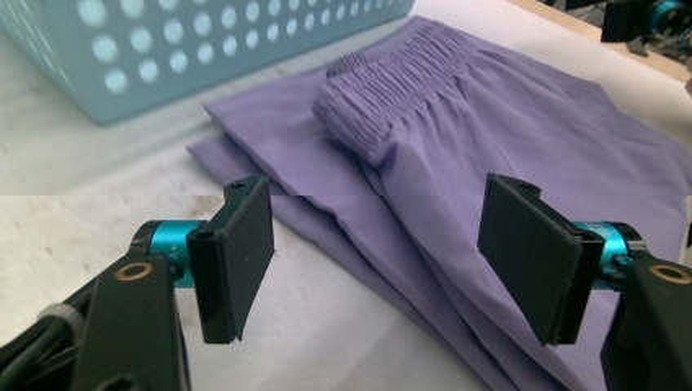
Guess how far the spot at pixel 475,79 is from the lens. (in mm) 219 mm
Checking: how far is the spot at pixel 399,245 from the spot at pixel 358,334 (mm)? 42 mm
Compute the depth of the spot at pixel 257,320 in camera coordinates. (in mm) 125 mm
